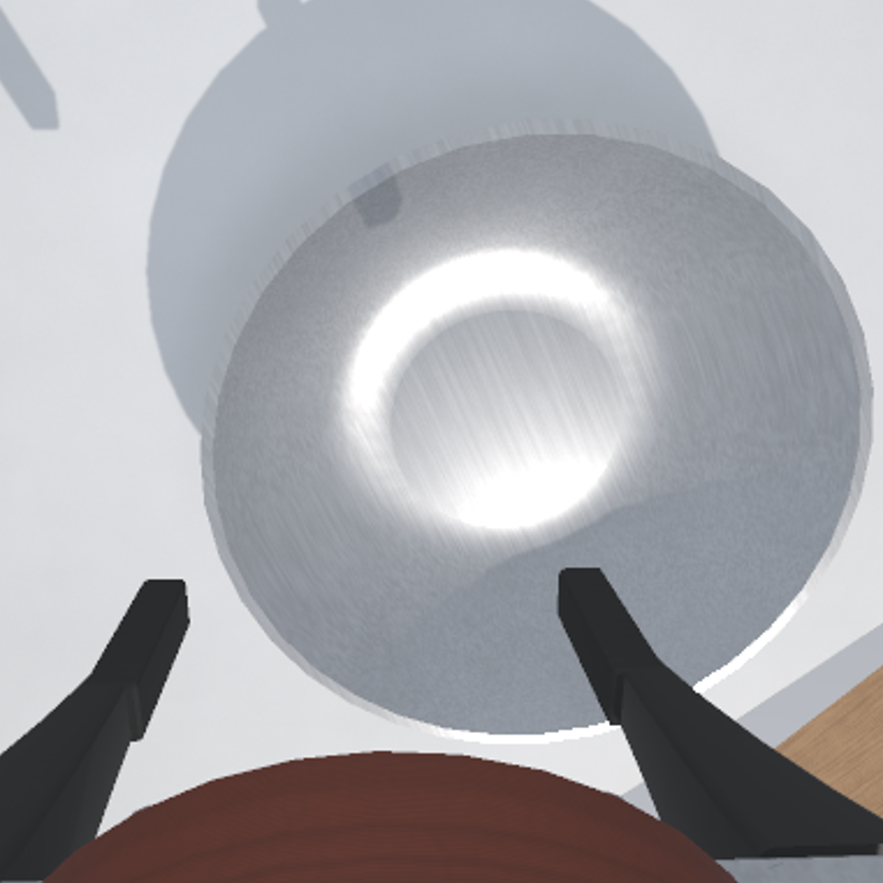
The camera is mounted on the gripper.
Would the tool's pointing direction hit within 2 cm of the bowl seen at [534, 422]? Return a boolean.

False

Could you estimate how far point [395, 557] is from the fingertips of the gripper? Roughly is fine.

9 cm.

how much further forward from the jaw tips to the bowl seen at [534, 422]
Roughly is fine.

8 cm.

